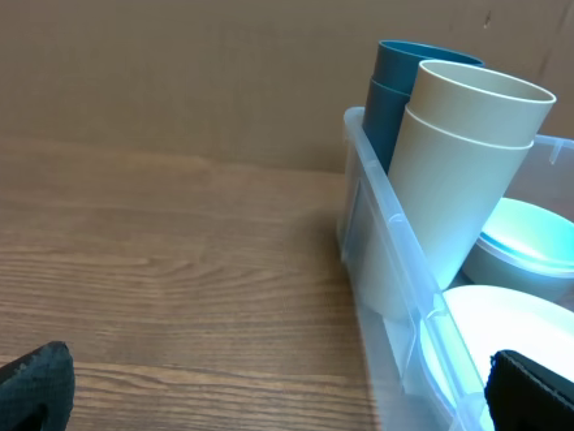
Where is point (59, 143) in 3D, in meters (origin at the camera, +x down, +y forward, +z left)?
(-0.099, 0.576, 0.314)

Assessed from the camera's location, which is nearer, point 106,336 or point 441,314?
point 441,314

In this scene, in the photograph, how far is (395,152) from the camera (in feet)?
1.064

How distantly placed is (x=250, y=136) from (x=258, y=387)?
0.388 meters

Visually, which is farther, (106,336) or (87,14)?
(87,14)

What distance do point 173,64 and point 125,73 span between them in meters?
0.065

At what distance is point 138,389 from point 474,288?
27.1 centimetres

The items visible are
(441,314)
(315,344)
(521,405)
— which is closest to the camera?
(521,405)

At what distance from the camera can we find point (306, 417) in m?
0.273

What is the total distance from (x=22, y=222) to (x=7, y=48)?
0.852 feet

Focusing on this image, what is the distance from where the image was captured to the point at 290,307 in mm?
362

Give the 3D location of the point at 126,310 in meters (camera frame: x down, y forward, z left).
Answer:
(0.074, 0.330, 0.126)

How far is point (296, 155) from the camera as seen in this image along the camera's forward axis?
617 mm

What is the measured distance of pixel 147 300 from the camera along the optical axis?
1.126ft

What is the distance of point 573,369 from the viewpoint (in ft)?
1.058

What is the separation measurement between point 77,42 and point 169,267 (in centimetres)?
33.6

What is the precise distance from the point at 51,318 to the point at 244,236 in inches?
7.67

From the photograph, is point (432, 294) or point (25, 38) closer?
point (432, 294)

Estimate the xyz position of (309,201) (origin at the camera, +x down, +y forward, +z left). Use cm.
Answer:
(-1.8, 54.0, -2.8)

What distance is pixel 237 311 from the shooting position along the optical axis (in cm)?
34.7

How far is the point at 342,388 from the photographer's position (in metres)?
0.297

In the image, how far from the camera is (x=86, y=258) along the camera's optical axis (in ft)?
1.238

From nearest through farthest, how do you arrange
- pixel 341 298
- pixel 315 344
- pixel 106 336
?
1. pixel 106 336
2. pixel 315 344
3. pixel 341 298
